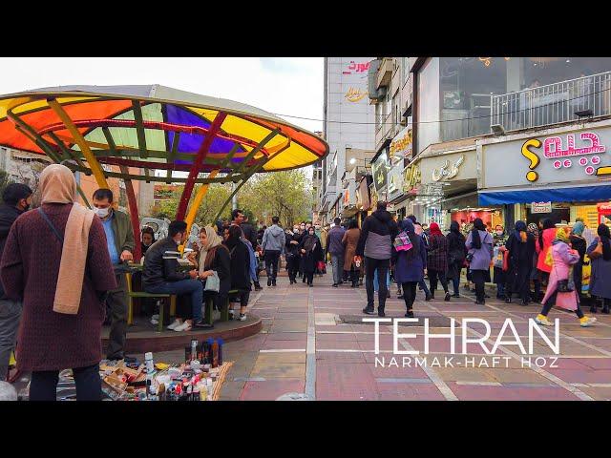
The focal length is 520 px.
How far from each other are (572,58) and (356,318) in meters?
10.5

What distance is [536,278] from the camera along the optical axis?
1134 centimetres

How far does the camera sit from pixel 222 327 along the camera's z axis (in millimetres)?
7090

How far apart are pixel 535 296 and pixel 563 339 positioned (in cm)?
457

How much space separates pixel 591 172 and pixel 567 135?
1.11 m

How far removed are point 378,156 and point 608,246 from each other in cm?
1923

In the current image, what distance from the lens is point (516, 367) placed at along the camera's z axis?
223 inches

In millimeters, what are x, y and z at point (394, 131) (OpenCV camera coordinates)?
(4661, -5110, 27328)

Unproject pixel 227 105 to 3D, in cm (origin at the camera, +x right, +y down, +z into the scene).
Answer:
(-94, -150, 633)

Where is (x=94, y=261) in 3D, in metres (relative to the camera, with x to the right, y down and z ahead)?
(-1.37, 0.21, 3.40)

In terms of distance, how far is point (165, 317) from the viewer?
7.07m

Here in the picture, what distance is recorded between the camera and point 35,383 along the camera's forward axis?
331cm

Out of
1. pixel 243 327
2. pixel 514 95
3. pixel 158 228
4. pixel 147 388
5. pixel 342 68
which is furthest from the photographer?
pixel 342 68

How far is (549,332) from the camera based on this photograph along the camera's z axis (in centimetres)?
784

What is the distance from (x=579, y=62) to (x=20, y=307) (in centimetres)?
1468

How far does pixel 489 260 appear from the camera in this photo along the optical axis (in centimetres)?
1114

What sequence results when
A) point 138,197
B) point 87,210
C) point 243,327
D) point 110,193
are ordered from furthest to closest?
point 138,197 → point 243,327 → point 110,193 → point 87,210

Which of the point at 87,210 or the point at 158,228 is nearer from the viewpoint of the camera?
the point at 87,210

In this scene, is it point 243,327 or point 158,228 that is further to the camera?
point 158,228

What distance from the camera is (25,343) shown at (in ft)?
10.7

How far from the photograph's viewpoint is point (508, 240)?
36.7ft

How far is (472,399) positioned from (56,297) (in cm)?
344

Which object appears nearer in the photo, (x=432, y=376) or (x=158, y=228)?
(x=432, y=376)
